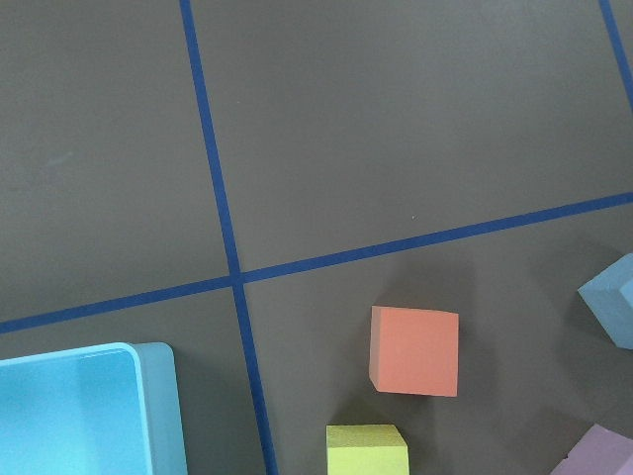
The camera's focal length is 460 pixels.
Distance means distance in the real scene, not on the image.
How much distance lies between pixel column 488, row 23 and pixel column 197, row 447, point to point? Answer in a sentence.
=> Going straight from pixel column 488, row 23 to pixel column 197, row 447 covers 0.472m.
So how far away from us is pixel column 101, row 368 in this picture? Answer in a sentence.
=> The range from the camera to pixel column 101, row 368 is 0.402m.
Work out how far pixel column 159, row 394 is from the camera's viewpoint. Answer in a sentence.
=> From the viewpoint of this photo, pixel column 159, row 394 is 0.347m away.
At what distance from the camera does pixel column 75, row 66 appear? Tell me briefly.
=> The camera is separated from pixel column 75, row 66 by 0.433m.
